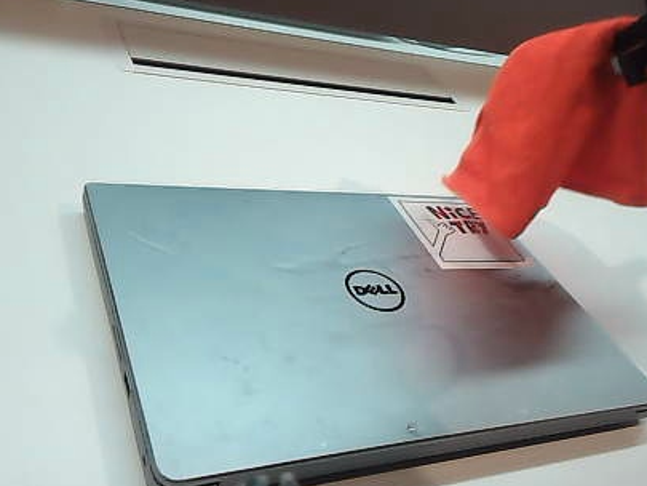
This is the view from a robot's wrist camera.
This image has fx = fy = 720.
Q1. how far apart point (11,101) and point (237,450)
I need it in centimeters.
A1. The straight-line distance between point (11,101) and point (237,450) is 35.5 centimeters.

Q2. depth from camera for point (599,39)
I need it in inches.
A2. Looking through the camera, point (599,39) is about 18.0 inches away.

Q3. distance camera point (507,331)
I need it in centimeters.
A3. Point (507,331) is at a depth of 46.8 centimeters.

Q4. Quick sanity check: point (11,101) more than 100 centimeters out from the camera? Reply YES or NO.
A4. NO.

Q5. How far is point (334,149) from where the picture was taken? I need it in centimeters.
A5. Looking through the camera, point (334,149) is about 64.9 centimeters away.

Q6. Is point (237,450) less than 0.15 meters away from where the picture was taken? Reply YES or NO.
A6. NO.

